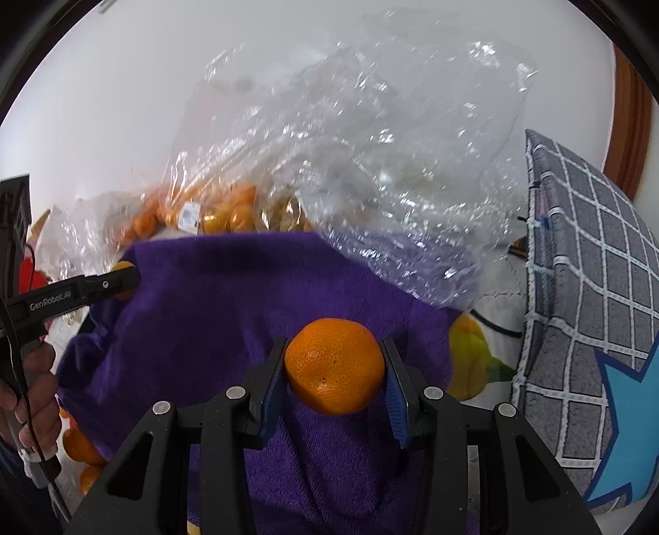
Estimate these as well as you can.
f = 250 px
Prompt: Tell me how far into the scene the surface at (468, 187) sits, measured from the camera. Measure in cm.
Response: 15 centimetres

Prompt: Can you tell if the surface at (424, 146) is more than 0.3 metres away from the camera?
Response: No

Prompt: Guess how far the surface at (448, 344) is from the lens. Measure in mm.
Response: 120 millimetres

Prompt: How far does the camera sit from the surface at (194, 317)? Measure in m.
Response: 0.20 metres

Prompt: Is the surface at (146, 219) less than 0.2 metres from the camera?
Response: No

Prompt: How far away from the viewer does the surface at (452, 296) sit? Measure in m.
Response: 0.13 metres

